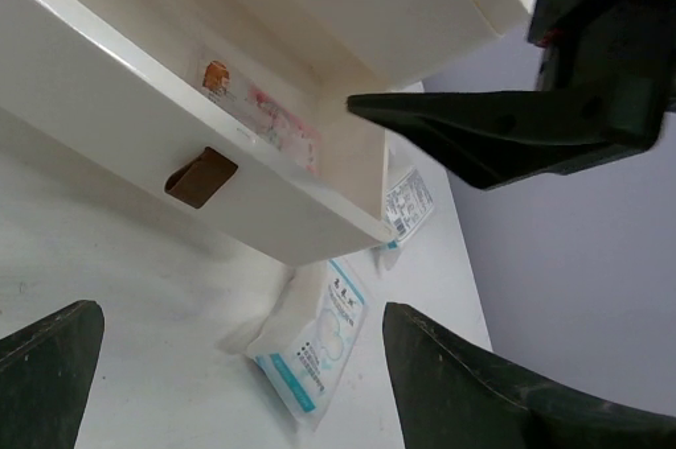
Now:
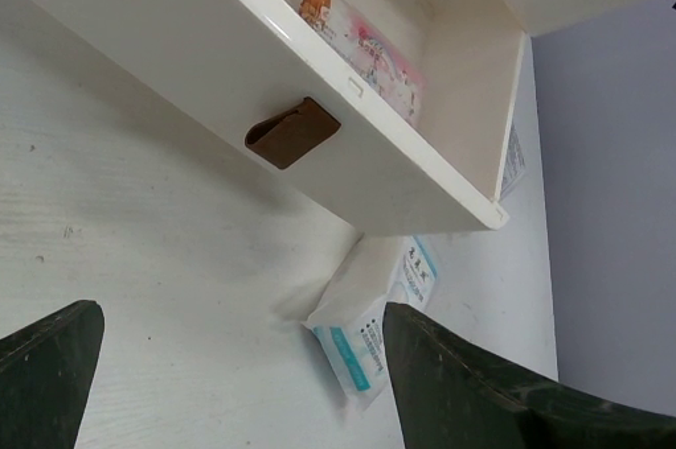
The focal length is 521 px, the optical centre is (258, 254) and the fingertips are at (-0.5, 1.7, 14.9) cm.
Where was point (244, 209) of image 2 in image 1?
[180, 258]
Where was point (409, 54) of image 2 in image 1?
[302, 114]
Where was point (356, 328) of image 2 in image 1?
[292, 352]
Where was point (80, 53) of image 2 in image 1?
[24, 137]
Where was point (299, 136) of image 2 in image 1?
[206, 178]
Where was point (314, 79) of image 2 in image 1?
[208, 131]
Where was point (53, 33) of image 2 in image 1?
[0, 123]
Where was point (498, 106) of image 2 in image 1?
[376, 145]
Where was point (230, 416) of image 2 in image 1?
[187, 446]
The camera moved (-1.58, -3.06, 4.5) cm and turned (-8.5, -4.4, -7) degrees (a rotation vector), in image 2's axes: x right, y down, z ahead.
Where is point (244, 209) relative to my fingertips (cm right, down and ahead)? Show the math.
Match in image 1: (180, 258)
Lens distortion: small
Without the rotation = (180, 258) rotated by (8.5, 4.4, 7) degrees = (225, 174)
Disparity in y = 174 - 209 = -35 px
Pixels from centre = 174 - 254 = -80 px
Depth = (focal length × move down - pixels from centre × move ahead) / disparity = (521 × (-3.06) - (-80) × 4.5) / (-35) = (-1594.26 - (-360)) / (-35) = -1234.26 / (-35) = 35.3 cm
Right of the camera = (x - centre x) × depth / focal length = (244 - 258) × 35.3 / 521 = -0.9 cm
Down from the camera = (y - centre y) × depth / focal length = (209 - 254) × 35.3 / 521 = -3.0 cm
Offset = (right, down, depth) - fingertips = (-0.9, -3.0, 35.3) - (-0.5, 1.7, 14.9) = (-0.4, -4.7, 20.4) cm
Between the fingers? no
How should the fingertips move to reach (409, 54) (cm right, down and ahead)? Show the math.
Match in image 1: (302, 114)
Lens distortion: small
Without the rotation = (302, 114) rotated by (8.5, 4.4, 7) degrees = (369, 35)
Disparity in x = 369 - 409 = -40 px
Pixels from centre = 369 - 258 = 111 px
Depth = (focal length × move right - pixels from centre × move ahead) / disparity = (521 × (-1.58) - 111 × 4.5) / (-40) = (-823.18 - 499.5) / (-40) = -1322.68 / (-40) = 33.1 cm
Right of the camera = (x - centre x) × depth / focal length = (409 - 258) × 33.1 / 521 = 9.6 cm
Down from the camera = (y - centre y) × depth / focal length = (54 - 254) × 33.1 / 521 = -12.7 cm
Offset = (right, down, depth) - fingertips = (9.6, -12.7, 33.1) - (-0.5, 1.7, 14.9) = (10.1, -14.4, 18.2) cm
Between the fingers? no
